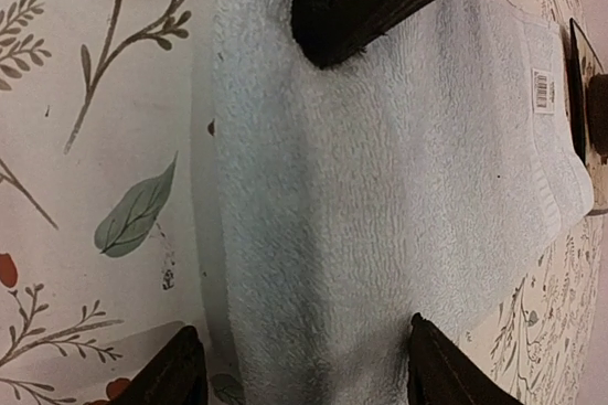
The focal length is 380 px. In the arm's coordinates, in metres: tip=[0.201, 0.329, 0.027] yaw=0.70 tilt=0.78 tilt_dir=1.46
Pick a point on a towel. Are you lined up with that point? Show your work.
Towel: pixel (396, 183)
Where the gripper would land if lowered straight down: (304, 341)
Offset right in the image ≈ 0.040 m
Offset up in the image ≈ 0.042 m
Image right, in the arm's axes = (cos(yaw), sin(yaw)) = (cos(0.70), sin(0.70)) = (0.765, 0.644)
Image up, in the arm's axes = (-sin(yaw), cos(yaw)) = (-0.644, 0.765)
Move = offset right × image right + offset up × image up = 0.040 × (0.765, 0.644) + 0.042 × (-0.644, 0.765) = (0.004, 0.058) m
Goal = tip + move = (0.201, 0.329) + (0.004, 0.058) = (0.205, 0.387) m
Length of the move = √(0.004² + 0.058²) = 0.058 m
Lined up (within 0.02 m)? 0.058 ≥ 0.02, so no
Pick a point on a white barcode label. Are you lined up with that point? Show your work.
White barcode label: pixel (544, 86)
Where the gripper would land if lowered straight down: (304, 341)
Offset right in the image ≈ 0.208 m
Offset up in the image ≈ 0.102 m
Image right, in the arm's axes = (cos(yaw), sin(yaw)) = (cos(0.70), sin(0.70)) = (0.765, 0.644)
Image up, in the arm's axes = (-sin(yaw), cos(yaw)) = (-0.644, 0.765)
Move = offset right × image right + offset up × image up = 0.208 × (0.765, 0.644) + 0.102 × (-0.644, 0.765) = (0.093, 0.212) m
Goal = tip + move = (0.201, 0.329) + (0.093, 0.212) = (0.294, 0.541) m
Length of the move = √(0.093² + 0.212²) = 0.232 m
Lined up (within 0.02 m)? 0.232 ≥ 0.02, so no
